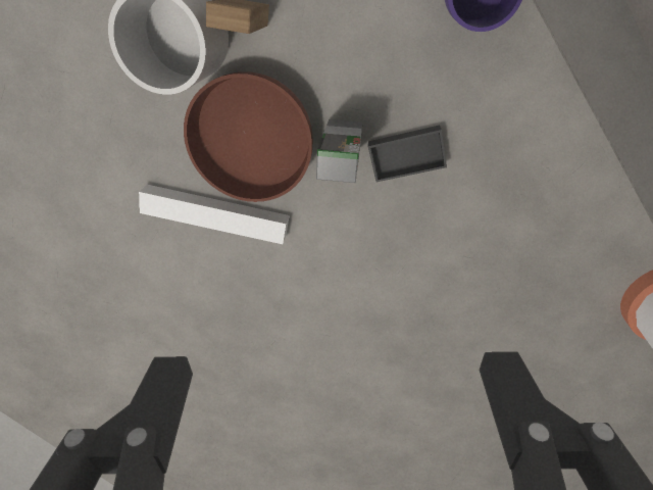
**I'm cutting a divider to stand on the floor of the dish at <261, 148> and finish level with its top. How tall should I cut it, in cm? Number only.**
2.3

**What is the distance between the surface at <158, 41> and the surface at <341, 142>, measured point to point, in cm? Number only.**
18.5

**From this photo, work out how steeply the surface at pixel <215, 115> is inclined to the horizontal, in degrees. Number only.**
0

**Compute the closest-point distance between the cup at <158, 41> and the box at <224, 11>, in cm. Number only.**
0.5

